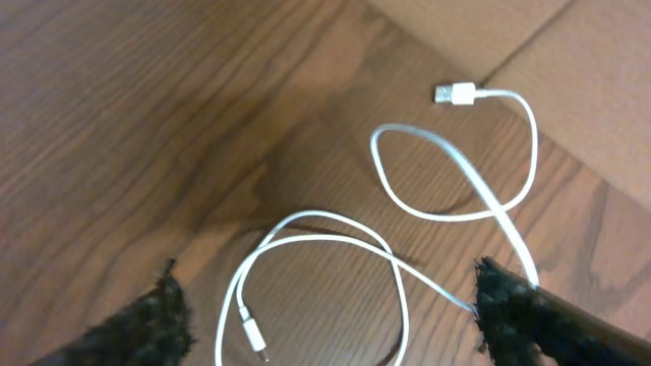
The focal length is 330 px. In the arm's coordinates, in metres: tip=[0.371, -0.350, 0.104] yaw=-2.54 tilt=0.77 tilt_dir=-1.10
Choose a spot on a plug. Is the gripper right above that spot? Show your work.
Plug: at (458, 93)
Spot straight below the gripper: (299, 298)
Offset right in the picture ~ 0.113 m
Offset up in the picture ~ 0.145 m
Picture right, in the arm's axes = (cos(yaw), sin(yaw)) = (cos(-2.54), sin(-2.54)) = (-0.824, -0.566)
Picture up, in the arm's axes = (-sin(yaw), cos(yaw)) = (0.566, -0.824)
Move = offset right * picture right + offset up * picture up = 0.113 * (-0.824, -0.566) + 0.145 * (0.566, -0.824) = (-0.011, -0.183) m
New position = tip + move = (0.371, -0.350) + (-0.011, -0.183) = (0.360, -0.533) m
Distance to move = sqrt((-0.011)**2 + (-0.183)**2) = 0.183 m
Lined up (within 0.02 m)? 0.183 >= 0.02, so no
